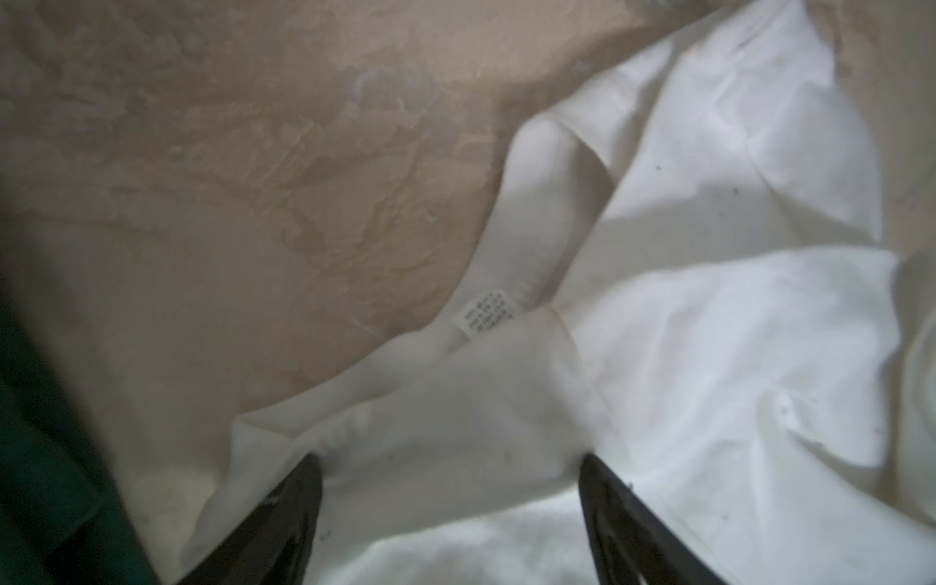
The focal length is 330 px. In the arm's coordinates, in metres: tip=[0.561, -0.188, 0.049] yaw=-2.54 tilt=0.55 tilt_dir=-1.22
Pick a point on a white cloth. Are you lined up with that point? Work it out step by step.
White cloth: at (739, 165)
Where the gripper would land: (437, 436)
Error right in the picture ≈ 0.093 m
Error up in the picture ≈ 0.086 m
Picture right, in the arm's axes = (cos(yaw), sin(yaw)) = (cos(-2.54), sin(-2.54)) = (-0.824, -0.566)
Picture up, in the arm's axes = (-sin(yaw), cos(yaw)) = (0.566, -0.824)
Move = error right * picture right + error up * picture up = 0.093 * (-0.824, -0.566) + 0.086 * (0.566, -0.824) = (-0.028, -0.124) m
New position = tip + move = (0.561, -0.188) + (-0.028, -0.124) = (0.533, -0.312) m
Distance to move = sqrt((-0.028)^2 + (-0.124)^2) = 0.127 m
Lined up (within 0.02 m)? 0.127 >= 0.02, so no
